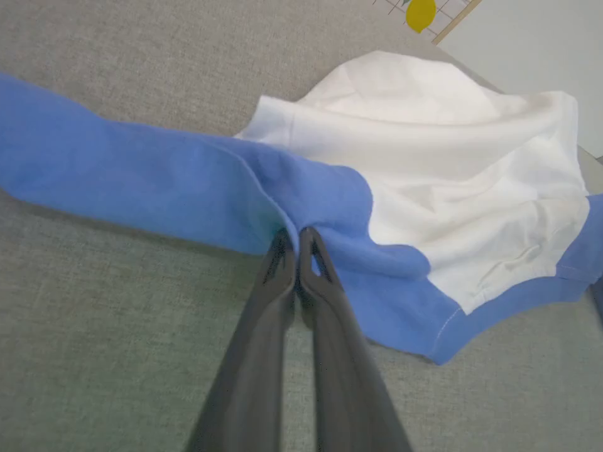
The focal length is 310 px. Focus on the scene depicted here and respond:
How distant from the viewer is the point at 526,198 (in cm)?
24.2

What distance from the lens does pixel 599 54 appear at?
951 mm

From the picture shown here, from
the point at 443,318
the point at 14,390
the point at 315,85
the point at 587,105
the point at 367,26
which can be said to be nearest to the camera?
the point at 14,390

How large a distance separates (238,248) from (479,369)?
0.572ft

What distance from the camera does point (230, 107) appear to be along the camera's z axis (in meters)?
0.173

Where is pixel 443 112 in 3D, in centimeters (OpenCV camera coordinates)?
(10.4, -8.3, 22.6)

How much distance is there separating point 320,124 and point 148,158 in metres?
0.088

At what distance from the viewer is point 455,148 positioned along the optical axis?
0.671ft

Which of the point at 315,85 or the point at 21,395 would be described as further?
the point at 315,85

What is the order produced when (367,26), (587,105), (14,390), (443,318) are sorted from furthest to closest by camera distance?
(587,105)
(367,26)
(443,318)
(14,390)

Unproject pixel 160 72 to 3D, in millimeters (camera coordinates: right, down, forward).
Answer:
(-77, -85, 161)

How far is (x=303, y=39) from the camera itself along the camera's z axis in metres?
0.226

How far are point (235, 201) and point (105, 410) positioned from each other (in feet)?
0.308

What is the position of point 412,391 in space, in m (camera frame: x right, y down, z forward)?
(0.061, 0.091, 0.173)

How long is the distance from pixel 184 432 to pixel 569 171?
328 mm

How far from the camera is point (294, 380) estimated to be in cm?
14.4

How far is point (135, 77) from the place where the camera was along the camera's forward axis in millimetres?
155

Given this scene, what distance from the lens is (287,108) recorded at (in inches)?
6.11

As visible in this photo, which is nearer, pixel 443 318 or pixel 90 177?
pixel 90 177

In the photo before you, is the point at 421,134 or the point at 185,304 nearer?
the point at 185,304

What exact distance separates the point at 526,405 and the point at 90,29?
35.6 centimetres

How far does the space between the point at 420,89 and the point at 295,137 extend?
0.121 m

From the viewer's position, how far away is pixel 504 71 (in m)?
1.052
